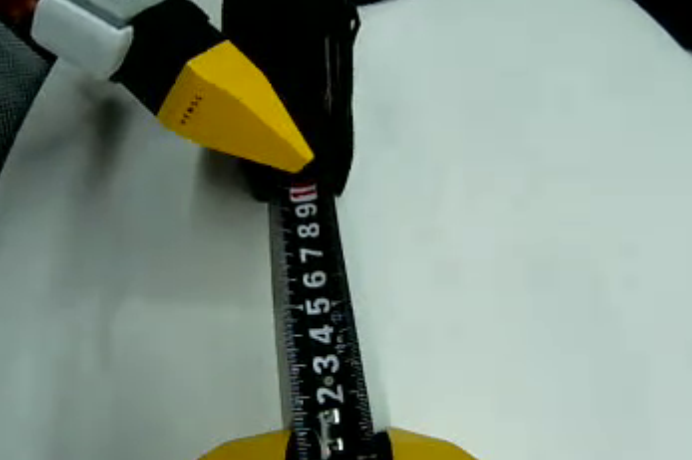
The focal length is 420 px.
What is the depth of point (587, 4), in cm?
26.8
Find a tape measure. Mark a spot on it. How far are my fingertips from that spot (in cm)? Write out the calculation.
Where the fingertips would meet: at (353, 415), depth ≈ 12.5 cm
Tape measure: at (324, 383), depth ≈ 11.4 cm
Ahead = object depth − fingertip depth = 11.4 − 12.5 = -1.1 cm
Right of the fingertips ≈ -0.9 cm
Down from the fingertips ≈ -1.6 cm
Total distance = √(ahead² + right² + down²) = √((-1.1)² + (-0.9)² + (-1.6)²) = 2.1 cm
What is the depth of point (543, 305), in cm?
14.7
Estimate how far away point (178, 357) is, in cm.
14.0
